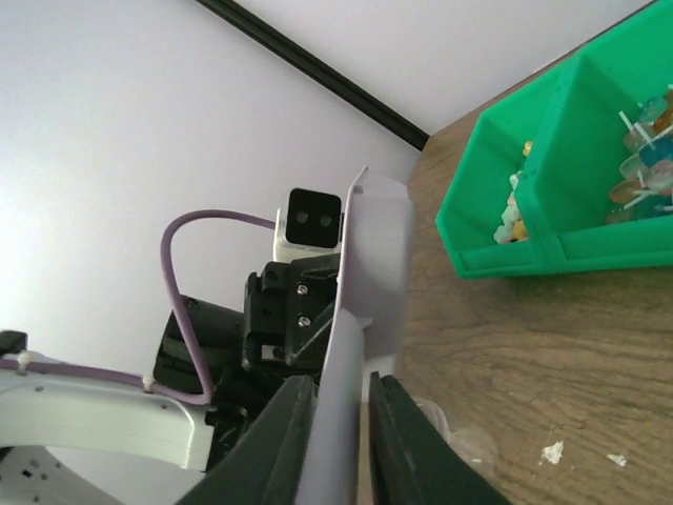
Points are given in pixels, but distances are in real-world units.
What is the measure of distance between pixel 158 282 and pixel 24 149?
0.296m

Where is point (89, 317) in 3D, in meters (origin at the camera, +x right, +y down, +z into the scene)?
(-0.403, 0.107, 0.671)

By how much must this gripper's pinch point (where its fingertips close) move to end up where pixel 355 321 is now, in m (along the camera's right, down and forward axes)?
(0.005, -0.013, 0.035)

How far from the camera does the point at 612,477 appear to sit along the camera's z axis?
234 millimetres

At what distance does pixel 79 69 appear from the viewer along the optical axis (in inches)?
27.15

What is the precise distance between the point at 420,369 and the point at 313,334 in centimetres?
25.9

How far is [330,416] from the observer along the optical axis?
8.1 cm

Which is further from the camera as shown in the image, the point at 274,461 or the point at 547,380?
the point at 547,380

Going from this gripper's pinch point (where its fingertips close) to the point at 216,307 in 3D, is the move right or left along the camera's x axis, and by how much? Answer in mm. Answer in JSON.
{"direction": "left", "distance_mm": 94}

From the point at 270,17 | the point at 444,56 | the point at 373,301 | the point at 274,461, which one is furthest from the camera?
the point at 270,17

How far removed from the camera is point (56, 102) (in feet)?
2.212

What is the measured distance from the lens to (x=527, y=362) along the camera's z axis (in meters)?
0.328

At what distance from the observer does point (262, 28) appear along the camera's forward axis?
0.776 m

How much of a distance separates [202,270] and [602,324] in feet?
2.016

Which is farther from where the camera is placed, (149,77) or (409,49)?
(149,77)

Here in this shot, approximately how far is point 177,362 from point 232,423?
0.067 meters

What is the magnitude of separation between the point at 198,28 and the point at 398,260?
79.9 cm

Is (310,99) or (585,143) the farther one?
(310,99)

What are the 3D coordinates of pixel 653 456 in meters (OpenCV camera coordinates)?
(0.174, 0.111, 0.222)

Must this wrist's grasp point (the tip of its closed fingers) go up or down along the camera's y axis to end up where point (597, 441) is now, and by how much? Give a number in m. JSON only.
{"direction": "down", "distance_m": 0.082}

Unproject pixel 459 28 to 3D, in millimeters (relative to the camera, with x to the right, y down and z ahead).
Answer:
(182, -326, 594)

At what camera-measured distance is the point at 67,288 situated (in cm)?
66.2

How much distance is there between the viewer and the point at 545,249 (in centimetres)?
31.1

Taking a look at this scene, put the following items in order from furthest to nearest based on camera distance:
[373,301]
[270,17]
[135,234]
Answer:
[270,17], [135,234], [373,301]

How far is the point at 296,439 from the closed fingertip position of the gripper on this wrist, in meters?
0.027

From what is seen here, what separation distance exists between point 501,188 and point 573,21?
260mm

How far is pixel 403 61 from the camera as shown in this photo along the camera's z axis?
0.706 metres
